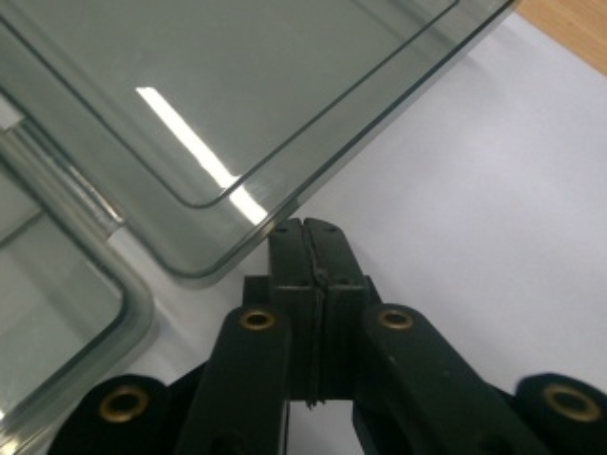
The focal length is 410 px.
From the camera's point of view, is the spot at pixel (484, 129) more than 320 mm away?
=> no
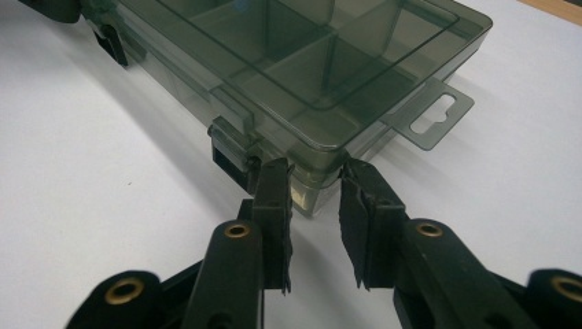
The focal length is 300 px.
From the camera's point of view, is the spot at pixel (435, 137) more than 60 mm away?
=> yes
